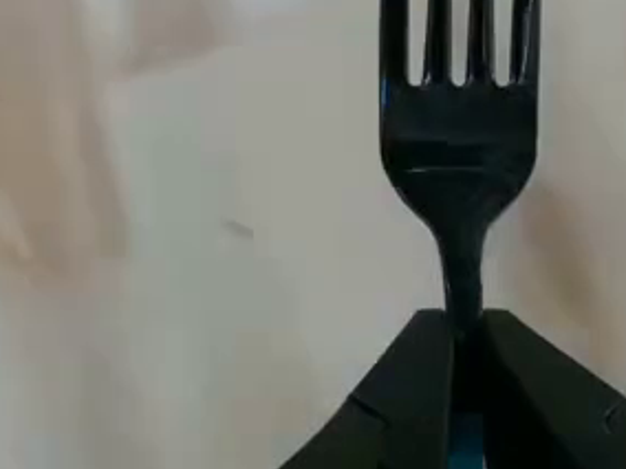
In this image, the depth of the spot at pixel (201, 304) is roughly 0.187m.
Taking depth into account, the spot at pixel (78, 423) and the teal-handled fork at (459, 166) are 0.132m apart.
The camera sees the teal-handled fork at (459, 166) at a depth of 0.100m.
The estimated depth of the spot at pixel (457, 269) from the camera is 0.100m.
The spot at pixel (347, 357) has a depth from the camera of 0.178m.
The camera is separated from the spot at pixel (616, 324) by 0.166m.
The spot at pixel (580, 150) sits 0.174m from the camera.
